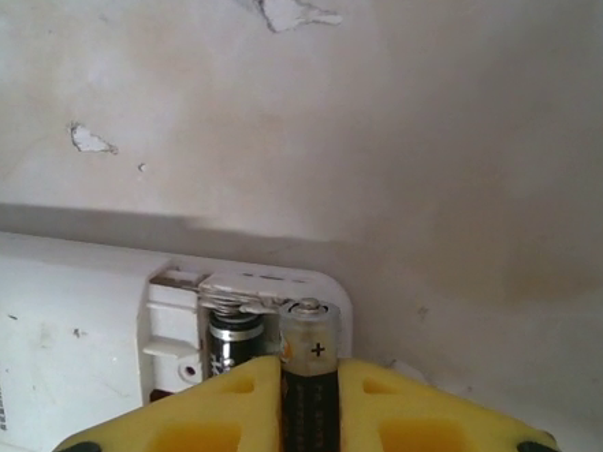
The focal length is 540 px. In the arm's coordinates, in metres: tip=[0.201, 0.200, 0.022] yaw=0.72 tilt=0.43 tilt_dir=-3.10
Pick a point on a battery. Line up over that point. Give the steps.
Battery: at (234, 331)
Where the gripper would land: (310, 386)
Gap right in the image ≈ -0.014 m
Gap up in the image ≈ 0.008 m
Image right, in the arm's axes = (cos(yaw), sin(yaw)) = (cos(0.72), sin(0.72)) = (0.752, 0.659)
Image up, in the arm's axes = (-sin(yaw), cos(yaw)) = (-0.659, 0.752)
Move = gap right · image right + gap up · image up = -0.014 · (0.752, 0.659) + 0.008 · (-0.659, 0.752) = (-0.016, -0.003) m
New position = tip + move = (0.201, 0.200) + (-0.016, -0.003) = (0.185, 0.197) m
Distance to move = √((-0.016)² + (-0.003)²) = 0.016 m
Lined up before the move (within 0.02 m)? 0.016 < 0.02, so yes
